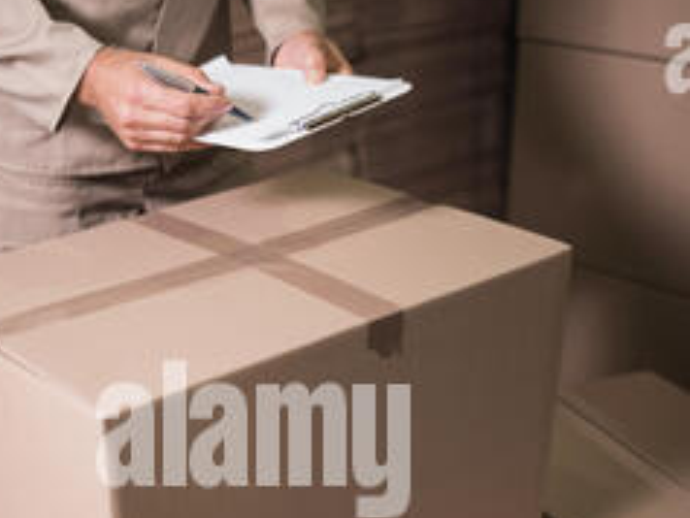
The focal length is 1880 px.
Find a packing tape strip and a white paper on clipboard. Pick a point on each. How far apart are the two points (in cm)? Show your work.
Packing tape strip: at (222, 266), depth ≈ 209.4 cm
White paper on clipboard: at (289, 103), depth ≈ 215.6 cm
Offset in the image plane ≈ 20.8 cm
Depth offset = 215.6 - 209.4 = 6.2 cm
Total distance = √(offset in the image plane² + depth offset²) = √(20.8² + 6.2²) = 21.7 cm
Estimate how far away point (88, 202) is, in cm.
230.9
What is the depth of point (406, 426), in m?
2.046
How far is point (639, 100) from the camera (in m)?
3.017
